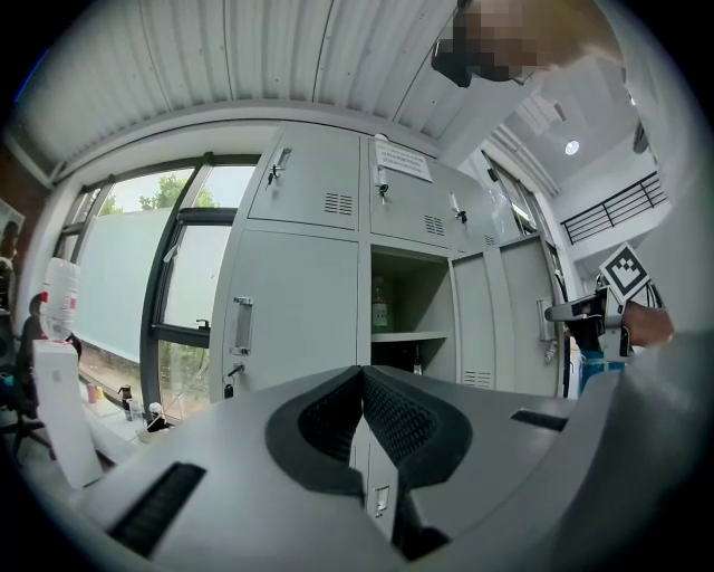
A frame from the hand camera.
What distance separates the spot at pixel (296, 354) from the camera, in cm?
roughly 29.1 centimetres
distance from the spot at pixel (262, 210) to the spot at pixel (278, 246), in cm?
roughly 10.2 centimetres
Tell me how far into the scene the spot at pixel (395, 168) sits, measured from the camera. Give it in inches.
roughly 18.9 inches
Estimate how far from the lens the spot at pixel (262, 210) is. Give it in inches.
roughly 13.2 inches
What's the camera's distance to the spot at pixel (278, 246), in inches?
roughly 12.9 inches
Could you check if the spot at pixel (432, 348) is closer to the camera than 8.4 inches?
nope
